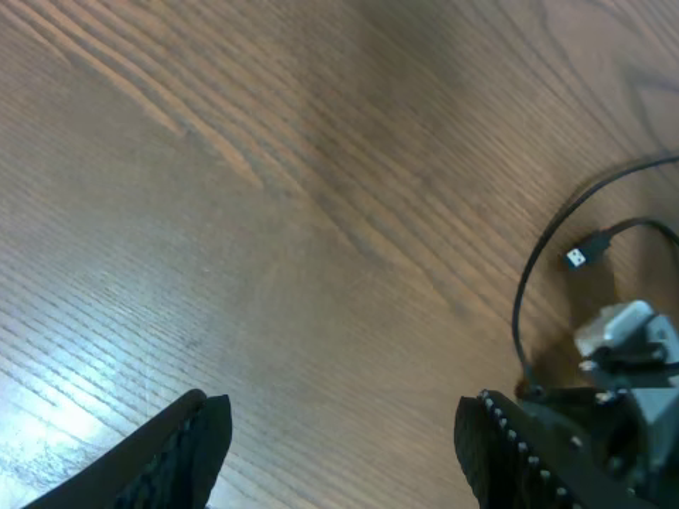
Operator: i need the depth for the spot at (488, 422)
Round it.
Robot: I'd estimate 9 cm.
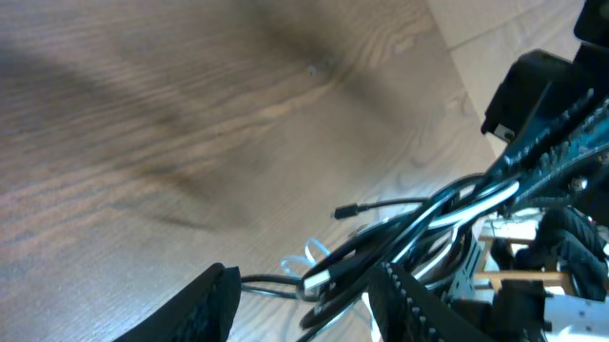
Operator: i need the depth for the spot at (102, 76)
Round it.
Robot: I'd estimate 28 cm.
